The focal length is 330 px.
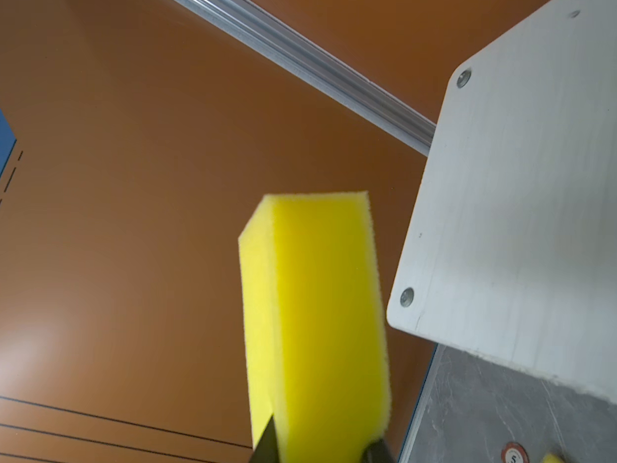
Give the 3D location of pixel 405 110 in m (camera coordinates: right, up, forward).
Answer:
(0.182, 0.211, 0.622)

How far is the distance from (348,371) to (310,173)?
546mm

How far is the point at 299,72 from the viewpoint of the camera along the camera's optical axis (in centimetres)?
58.5

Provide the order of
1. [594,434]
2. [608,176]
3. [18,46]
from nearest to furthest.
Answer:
[608,176] → [594,434] → [18,46]

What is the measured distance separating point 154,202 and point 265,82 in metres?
0.260

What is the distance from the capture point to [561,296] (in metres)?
0.128

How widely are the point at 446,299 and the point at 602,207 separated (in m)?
0.083

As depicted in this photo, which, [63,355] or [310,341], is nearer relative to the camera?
[310,341]

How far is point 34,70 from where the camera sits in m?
0.485

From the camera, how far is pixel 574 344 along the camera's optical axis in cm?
11.8

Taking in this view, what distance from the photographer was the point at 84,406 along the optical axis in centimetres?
51.7

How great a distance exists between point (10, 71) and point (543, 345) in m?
0.657

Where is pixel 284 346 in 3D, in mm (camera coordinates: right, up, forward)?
(-5, -23, 71)

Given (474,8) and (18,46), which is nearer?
(474,8)

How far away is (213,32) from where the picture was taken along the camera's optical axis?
549 millimetres

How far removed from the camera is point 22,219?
0.486m

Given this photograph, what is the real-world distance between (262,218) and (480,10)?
432 mm

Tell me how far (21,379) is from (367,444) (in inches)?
24.24

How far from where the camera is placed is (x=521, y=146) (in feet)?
0.574

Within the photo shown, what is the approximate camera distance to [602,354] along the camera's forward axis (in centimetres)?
10.9

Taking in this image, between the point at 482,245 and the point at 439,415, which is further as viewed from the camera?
the point at 439,415

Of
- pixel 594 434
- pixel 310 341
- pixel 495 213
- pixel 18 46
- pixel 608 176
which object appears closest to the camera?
pixel 310 341

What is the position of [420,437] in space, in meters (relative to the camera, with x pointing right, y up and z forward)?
(0.207, -0.355, 0.598)
